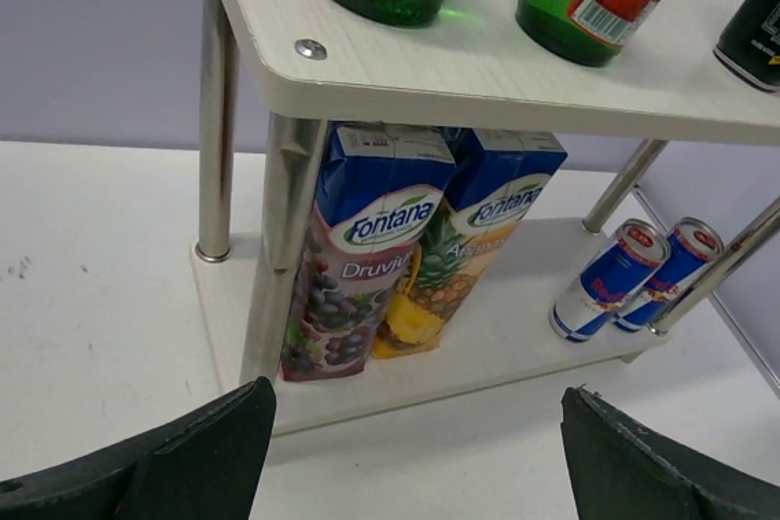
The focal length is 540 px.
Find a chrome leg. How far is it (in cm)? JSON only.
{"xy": [217, 40], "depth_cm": 32.5}
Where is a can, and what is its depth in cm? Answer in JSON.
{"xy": [636, 253], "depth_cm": 47.1}
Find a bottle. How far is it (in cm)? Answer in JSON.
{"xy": [587, 33], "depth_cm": 26.0}
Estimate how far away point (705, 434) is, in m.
0.652
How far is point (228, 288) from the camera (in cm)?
46.4
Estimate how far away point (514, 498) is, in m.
0.514
